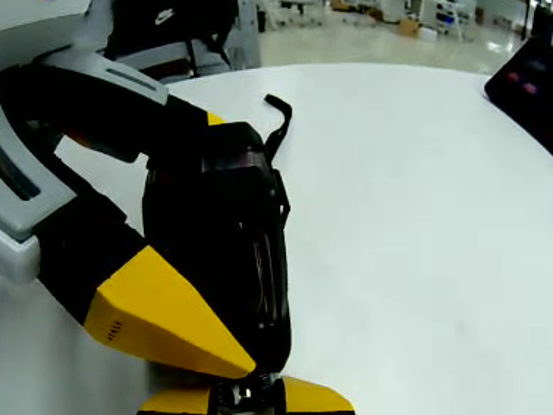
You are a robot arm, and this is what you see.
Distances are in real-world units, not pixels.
The vector from the spot at 279,10 to the spot at 335,188 has a length of 445.5 cm.
From where the picture was taken, the spot at 480,153 is about 25.2 cm away.
Seen from the camera, the spot at 367,404 lies at a depth of 11.7 cm.
A string stretched from the spot at 421,302 to the spot at 480,153 would measure 18.7 cm.
Weighing the spot at 223,343 against the spot at 335,188 for camera distance, the nearer is the spot at 223,343.
From the camera, the spot at 279,10 is more distant than the spot at 355,93 by 339.2 cm.
The spot at 223,343 lies at a distance from the spot at 355,93 of about 32.8 cm.
